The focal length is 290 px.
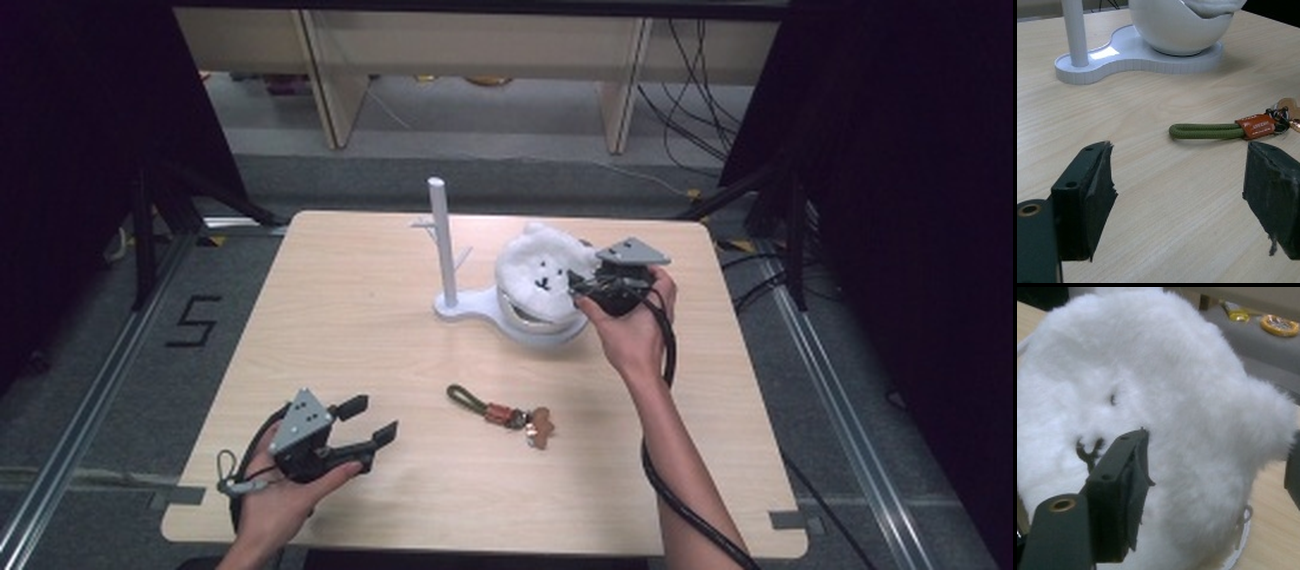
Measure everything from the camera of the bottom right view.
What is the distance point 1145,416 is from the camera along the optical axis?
0.126 metres

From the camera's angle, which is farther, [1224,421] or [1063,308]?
[1063,308]

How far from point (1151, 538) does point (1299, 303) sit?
1480 millimetres

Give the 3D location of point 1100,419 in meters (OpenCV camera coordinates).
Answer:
(-0.027, -0.004, 0.140)

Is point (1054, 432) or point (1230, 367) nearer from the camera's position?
point (1230, 367)

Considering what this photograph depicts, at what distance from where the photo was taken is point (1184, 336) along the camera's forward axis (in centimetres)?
11.2

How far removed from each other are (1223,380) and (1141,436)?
3.6 cm

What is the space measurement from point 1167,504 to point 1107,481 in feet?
0.162

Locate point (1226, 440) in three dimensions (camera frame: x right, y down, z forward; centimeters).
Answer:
(2.4, 0.4, 10.0)

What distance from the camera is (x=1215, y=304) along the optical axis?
2.228 m

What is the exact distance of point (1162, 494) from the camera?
0.111 meters

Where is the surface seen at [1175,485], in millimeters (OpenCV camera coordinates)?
(7, 22, 111)

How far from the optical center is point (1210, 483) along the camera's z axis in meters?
0.103

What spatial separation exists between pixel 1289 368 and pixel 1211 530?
1780 mm

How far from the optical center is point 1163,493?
113 millimetres

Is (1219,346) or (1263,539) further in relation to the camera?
(1263,539)

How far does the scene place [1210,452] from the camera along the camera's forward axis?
0.104m

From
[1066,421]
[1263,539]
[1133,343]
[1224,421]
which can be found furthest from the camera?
[1263,539]

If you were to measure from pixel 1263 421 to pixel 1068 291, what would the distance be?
4.177 feet

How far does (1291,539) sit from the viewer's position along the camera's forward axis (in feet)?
0.754

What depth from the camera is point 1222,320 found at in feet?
6.736

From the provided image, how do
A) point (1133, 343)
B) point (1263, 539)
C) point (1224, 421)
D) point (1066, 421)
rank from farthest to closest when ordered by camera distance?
1. point (1263, 539)
2. point (1066, 421)
3. point (1133, 343)
4. point (1224, 421)
